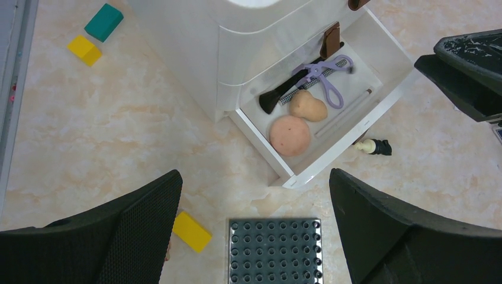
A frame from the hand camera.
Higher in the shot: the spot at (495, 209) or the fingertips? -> the fingertips
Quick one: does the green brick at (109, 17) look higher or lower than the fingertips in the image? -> higher
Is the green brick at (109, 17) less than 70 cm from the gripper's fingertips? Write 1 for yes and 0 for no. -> 1
